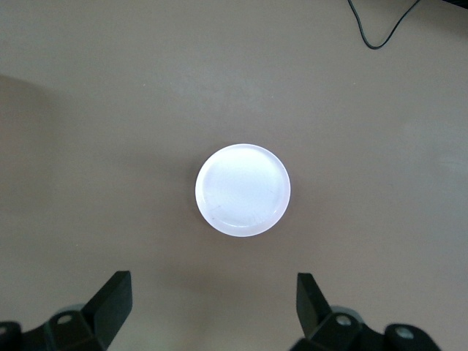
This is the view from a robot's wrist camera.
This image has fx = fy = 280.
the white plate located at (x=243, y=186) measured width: 18.5 centimeters
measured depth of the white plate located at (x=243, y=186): 56.6 centimeters
